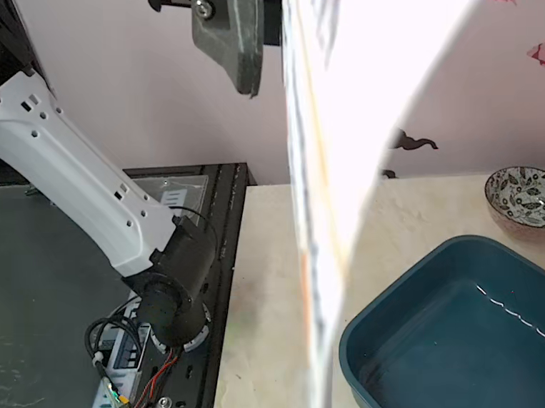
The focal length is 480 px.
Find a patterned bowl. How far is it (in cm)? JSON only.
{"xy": [528, 195], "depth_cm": 68.4}
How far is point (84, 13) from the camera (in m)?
0.69
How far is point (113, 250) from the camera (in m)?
0.46
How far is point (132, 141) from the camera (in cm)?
82.1
